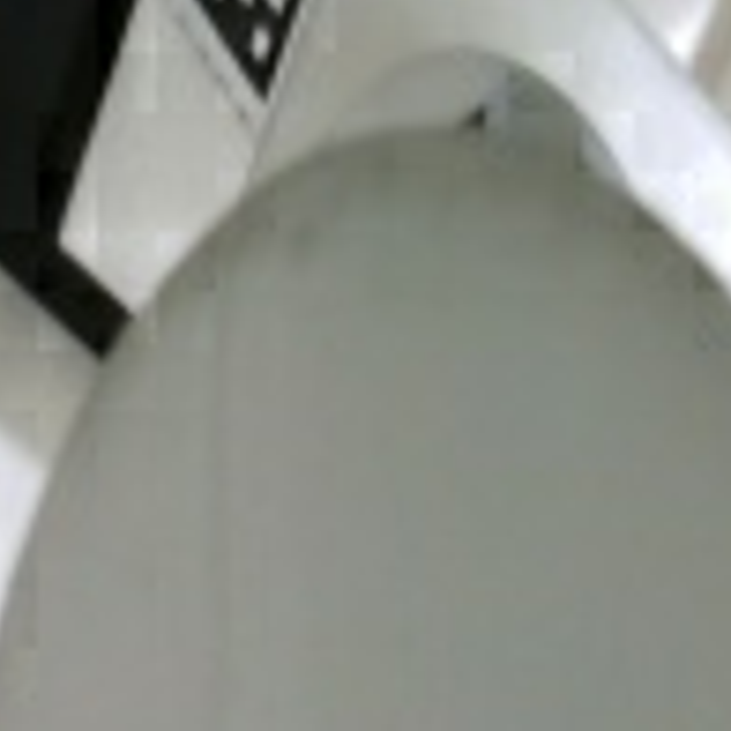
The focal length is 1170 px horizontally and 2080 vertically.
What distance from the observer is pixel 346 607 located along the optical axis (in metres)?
0.07

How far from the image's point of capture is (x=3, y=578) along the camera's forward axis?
180 mm

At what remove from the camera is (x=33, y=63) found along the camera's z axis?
0.641 ft

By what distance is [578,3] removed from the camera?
0.459ft

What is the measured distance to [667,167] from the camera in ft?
0.48

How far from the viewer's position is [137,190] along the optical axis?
18.6 cm
